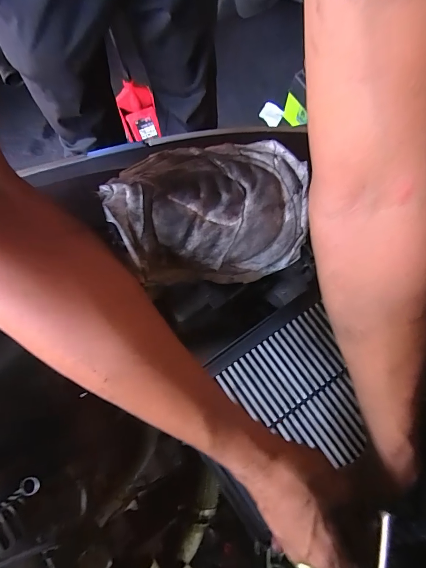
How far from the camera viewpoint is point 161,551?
649 millimetres

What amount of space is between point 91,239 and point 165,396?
0.125 meters

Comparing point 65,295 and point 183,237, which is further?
point 183,237

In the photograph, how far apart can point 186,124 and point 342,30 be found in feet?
2.228

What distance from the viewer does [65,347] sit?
219mm

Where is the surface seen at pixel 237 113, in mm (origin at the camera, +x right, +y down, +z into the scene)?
(127, -883, 1785)

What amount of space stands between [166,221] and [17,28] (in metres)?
0.486

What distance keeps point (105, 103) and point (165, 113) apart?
15.4cm

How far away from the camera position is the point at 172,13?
1.839ft

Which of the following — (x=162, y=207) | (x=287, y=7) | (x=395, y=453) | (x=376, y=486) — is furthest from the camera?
(x=287, y=7)

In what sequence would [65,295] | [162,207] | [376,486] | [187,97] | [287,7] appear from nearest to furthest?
[65,295]
[162,207]
[376,486]
[187,97]
[287,7]

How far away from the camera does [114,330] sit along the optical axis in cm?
22.6

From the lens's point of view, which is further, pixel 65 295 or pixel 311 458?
pixel 311 458

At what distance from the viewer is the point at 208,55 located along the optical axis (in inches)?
27.39

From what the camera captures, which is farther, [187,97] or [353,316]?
[187,97]

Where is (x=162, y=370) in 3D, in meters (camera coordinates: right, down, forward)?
(-0.035, 0.060, 0.239)

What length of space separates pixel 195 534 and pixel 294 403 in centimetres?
31.4

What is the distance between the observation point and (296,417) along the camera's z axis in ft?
1.280

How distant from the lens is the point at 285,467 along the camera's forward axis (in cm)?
25.9

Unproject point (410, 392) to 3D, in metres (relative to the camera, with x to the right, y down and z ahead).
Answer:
(0.157, 0.087, 0.275)

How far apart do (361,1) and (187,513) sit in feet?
2.026

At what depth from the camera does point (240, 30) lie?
5.385ft

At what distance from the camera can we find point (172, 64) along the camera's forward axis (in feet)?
2.177
